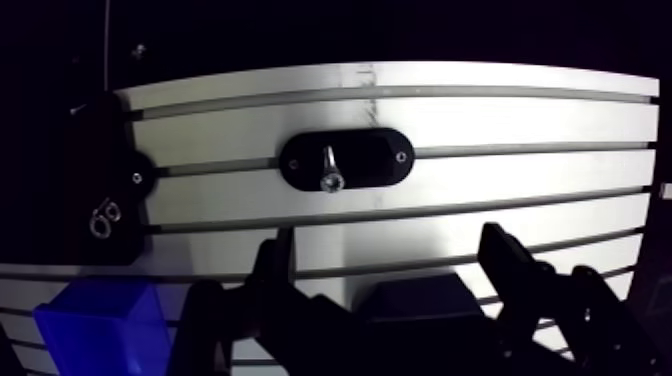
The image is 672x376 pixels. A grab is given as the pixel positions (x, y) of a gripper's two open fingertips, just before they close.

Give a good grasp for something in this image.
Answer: [[371, 209], [378, 99]]

